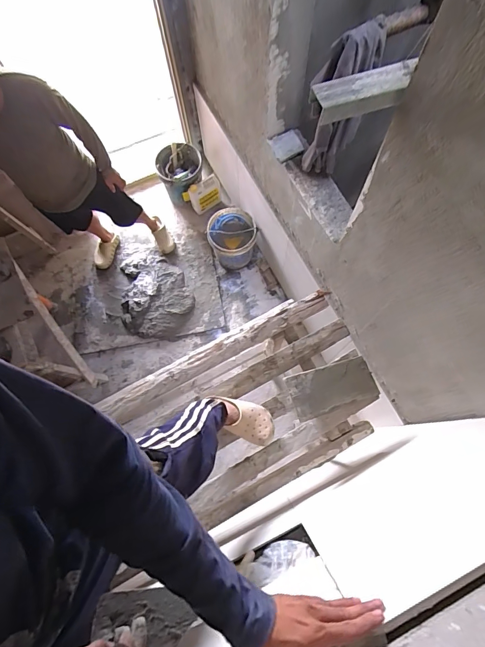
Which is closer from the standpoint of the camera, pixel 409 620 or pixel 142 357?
pixel 409 620

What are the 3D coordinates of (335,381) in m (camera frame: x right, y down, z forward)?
(0.305, 0.191, 1.216)

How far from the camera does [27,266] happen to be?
2.376 m

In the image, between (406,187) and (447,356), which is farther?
(447,356)

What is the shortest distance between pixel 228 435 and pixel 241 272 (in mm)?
1483

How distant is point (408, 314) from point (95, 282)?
1.881m

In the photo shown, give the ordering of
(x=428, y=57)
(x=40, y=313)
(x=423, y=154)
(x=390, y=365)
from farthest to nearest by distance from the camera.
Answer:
(x=40, y=313), (x=390, y=365), (x=423, y=154), (x=428, y=57)

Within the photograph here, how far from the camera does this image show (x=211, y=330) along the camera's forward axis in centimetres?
233.9

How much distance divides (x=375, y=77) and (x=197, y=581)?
3.574 feet

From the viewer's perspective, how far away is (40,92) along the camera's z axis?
1231 millimetres

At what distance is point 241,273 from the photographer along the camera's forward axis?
2509mm

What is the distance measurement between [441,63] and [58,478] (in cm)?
95.9

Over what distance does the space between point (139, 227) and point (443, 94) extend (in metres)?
1.959

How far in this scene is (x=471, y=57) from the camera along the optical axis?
68.2 centimetres

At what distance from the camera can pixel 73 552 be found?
16.40 inches

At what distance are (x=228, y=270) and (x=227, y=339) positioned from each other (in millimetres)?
1237

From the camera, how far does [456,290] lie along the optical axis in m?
0.977

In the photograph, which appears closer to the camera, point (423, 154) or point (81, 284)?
point (423, 154)

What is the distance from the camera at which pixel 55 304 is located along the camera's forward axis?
2340mm

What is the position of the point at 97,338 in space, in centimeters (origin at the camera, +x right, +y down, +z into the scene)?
(-90.4, 9.3, 230.7)

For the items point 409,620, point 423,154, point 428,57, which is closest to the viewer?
point 409,620

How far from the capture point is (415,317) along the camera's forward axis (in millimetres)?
1197

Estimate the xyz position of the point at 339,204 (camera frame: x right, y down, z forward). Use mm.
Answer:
(423, -515, 1607)
